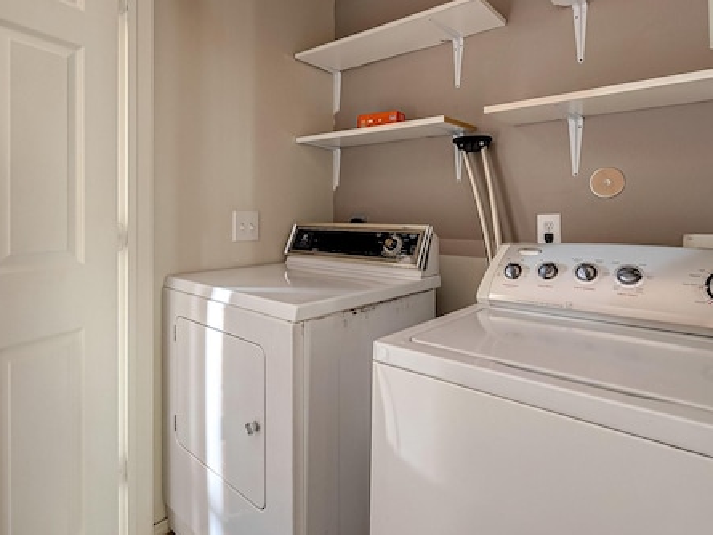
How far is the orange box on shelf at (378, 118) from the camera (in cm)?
189.0
